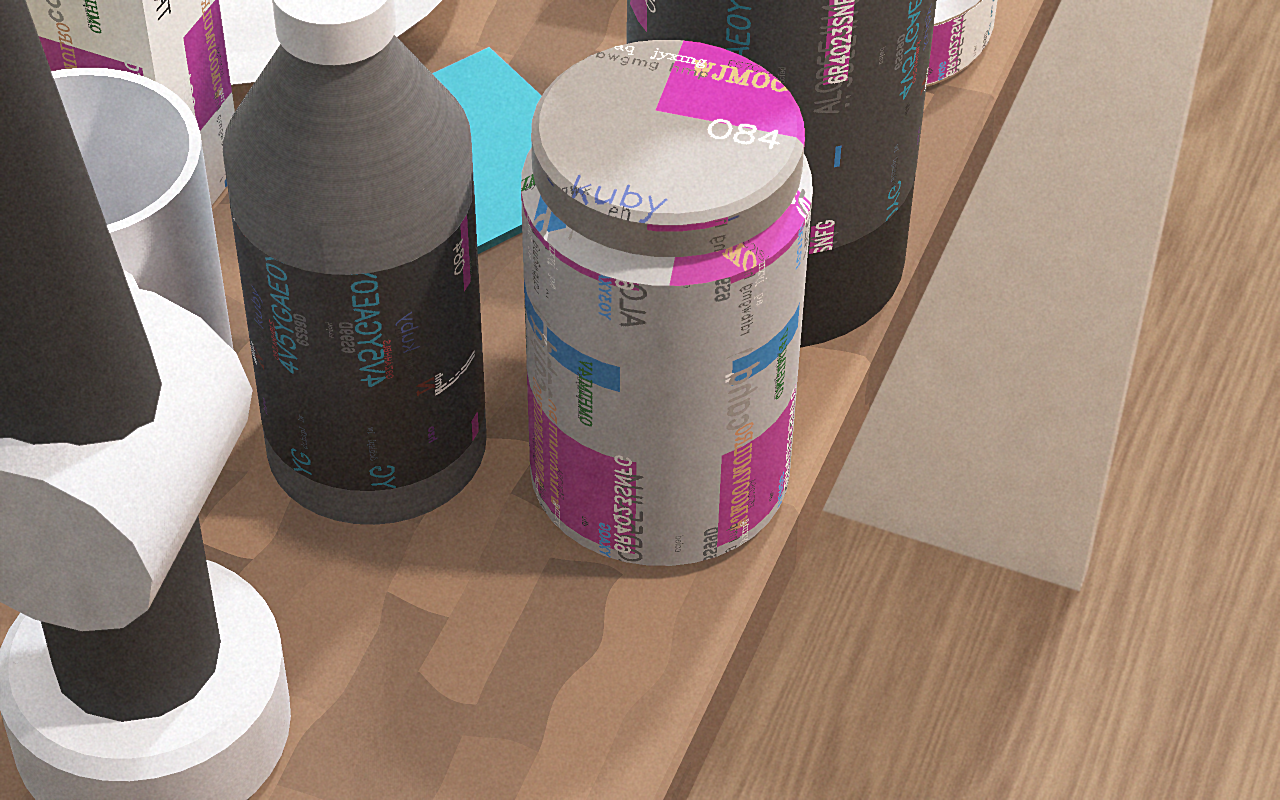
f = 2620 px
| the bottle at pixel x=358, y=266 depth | 67.0 centimeters |
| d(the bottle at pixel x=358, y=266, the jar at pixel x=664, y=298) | 8.1 centimeters |
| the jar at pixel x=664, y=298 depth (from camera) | 65.1 centimeters |
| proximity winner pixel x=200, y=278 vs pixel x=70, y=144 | pixel x=70, y=144 |
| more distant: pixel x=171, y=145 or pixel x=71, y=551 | pixel x=171, y=145 |
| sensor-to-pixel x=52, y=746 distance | 65.4 centimeters |
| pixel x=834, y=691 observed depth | 172.3 centimeters |
